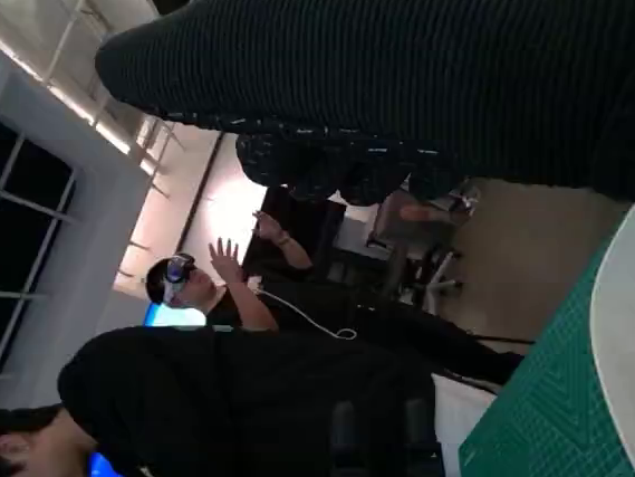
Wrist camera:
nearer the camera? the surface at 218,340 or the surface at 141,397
The nearer to the camera, of the surface at 218,340 and the surface at 141,397, is the surface at 141,397.
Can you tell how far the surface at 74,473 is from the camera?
The surface at 74,473 is at a depth of 68.6 cm.
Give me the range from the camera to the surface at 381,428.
Relative to the camera, the surface at 381,428 sits at a depth of 64.3 cm.
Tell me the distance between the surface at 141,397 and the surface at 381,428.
Going straight from the surface at 141,397 to the surface at 381,428 covers 34.3 cm.
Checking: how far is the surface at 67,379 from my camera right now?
The estimated depth of the surface at 67,379 from the camera is 66.9 cm.
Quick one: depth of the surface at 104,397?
Measured from the camera, the surface at 104,397 is 63.7 cm away.
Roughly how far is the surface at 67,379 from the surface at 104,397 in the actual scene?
The Euclidean distance from the surface at 67,379 to the surface at 104,397 measures 7.9 cm.
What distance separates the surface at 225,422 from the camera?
In this image, the depth of the surface at 225,422 is roughly 62.2 cm.
